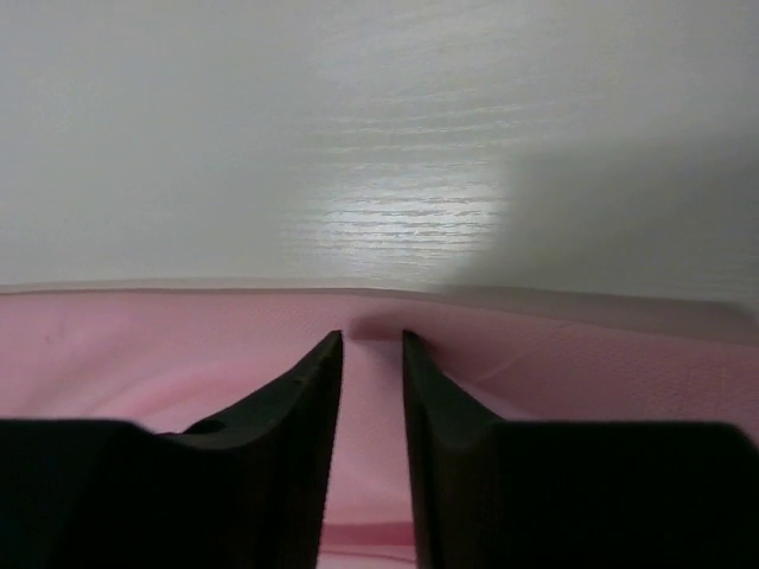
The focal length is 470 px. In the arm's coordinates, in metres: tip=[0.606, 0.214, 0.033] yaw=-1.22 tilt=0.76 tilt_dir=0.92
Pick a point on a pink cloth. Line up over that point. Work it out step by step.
Pink cloth: at (159, 360)
Spot straight below the gripper: (380, 334)
Gap right in the picture ≈ -0.114 m
Gap up in the picture ≈ -0.033 m
Picture right, in the arm's axes = (cos(yaw), sin(yaw)) = (cos(-1.22), sin(-1.22)) = (0.344, -0.939)
Picture up, in the arm's axes = (-sin(yaw), cos(yaw)) = (0.939, 0.344)
Move = gap right * picture right + gap up * picture up = -0.114 * (0.344, -0.939) + (-0.033) * (0.939, 0.344) = (-0.070, 0.096) m
Goal = tip + move = (0.606, 0.214) + (-0.070, 0.096) = (0.536, 0.310) m
Length of the move = sqrt((-0.070)^2 + 0.096^2) = 0.119 m
Lined up to begin with (within 0.02 m)? 0.119 >= 0.02, so no
